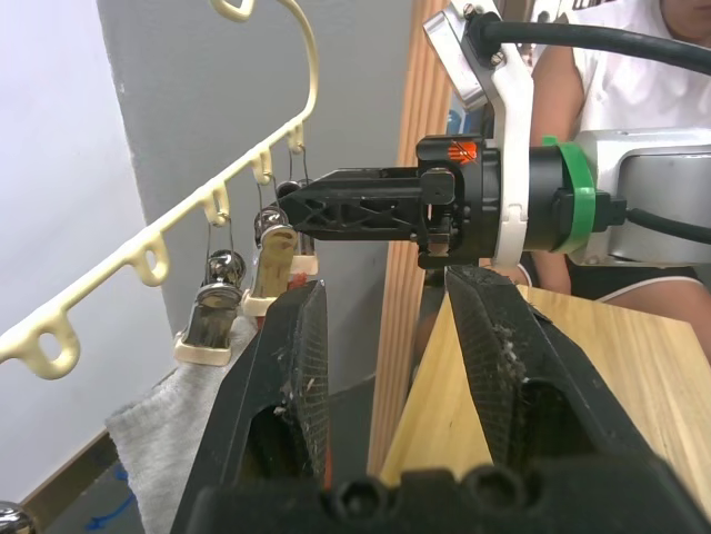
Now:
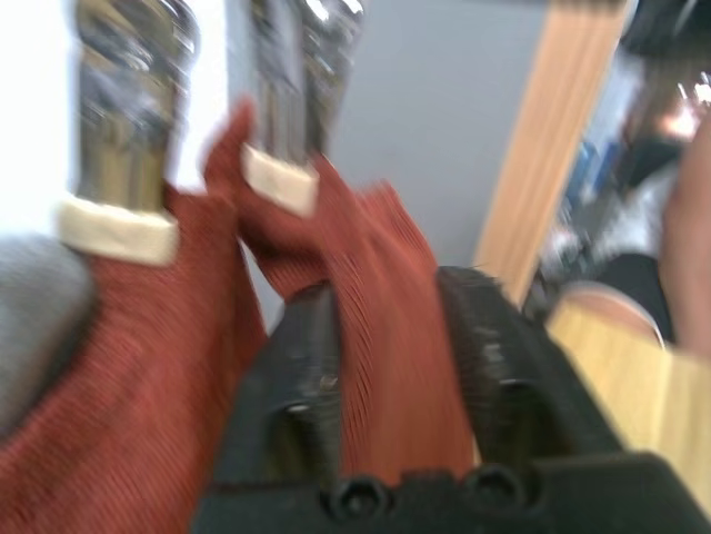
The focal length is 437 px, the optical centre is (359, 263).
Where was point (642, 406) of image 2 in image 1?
hidden
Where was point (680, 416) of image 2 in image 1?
hidden
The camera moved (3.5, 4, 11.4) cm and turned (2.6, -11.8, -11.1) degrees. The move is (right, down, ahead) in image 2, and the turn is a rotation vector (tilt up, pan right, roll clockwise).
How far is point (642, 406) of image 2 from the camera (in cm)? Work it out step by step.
In image 1: hidden, so can't triangulate
Depth by eye ~ 30.3 cm
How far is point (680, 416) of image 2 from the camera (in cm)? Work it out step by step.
In image 1: hidden, so can't triangulate
Depth by eye ~ 30.0 cm
